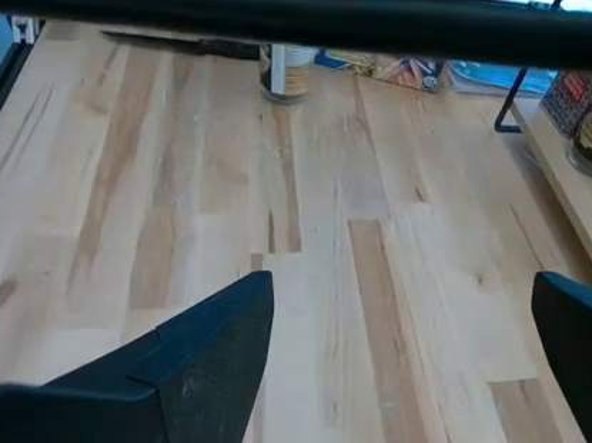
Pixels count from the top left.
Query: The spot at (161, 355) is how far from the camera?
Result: 6.9 centimeters
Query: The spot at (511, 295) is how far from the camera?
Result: 38.6 centimeters
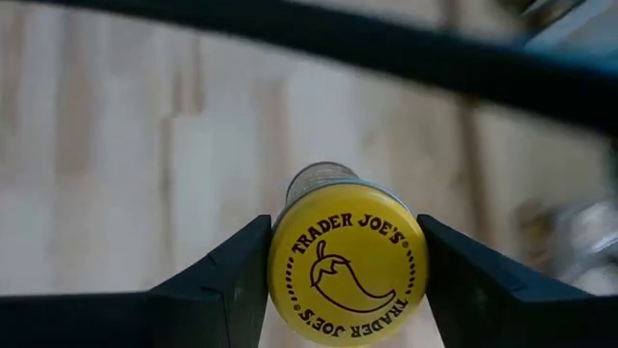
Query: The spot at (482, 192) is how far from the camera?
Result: 31.8 centimeters
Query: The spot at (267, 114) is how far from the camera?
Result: 30.2 centimeters
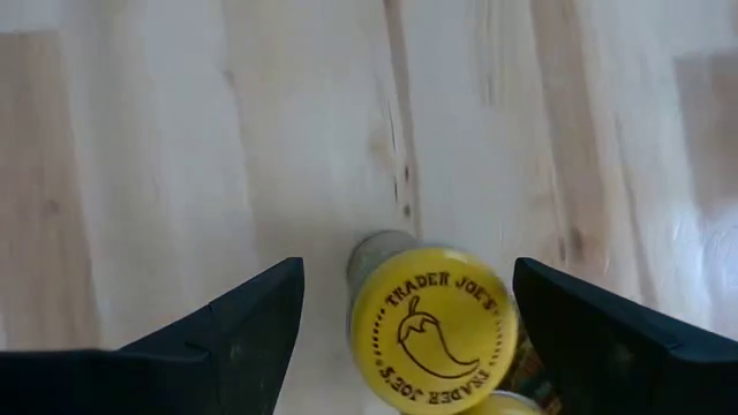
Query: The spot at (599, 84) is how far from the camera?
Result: 22.6 centimeters
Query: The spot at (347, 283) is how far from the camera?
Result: 21.0 centimeters
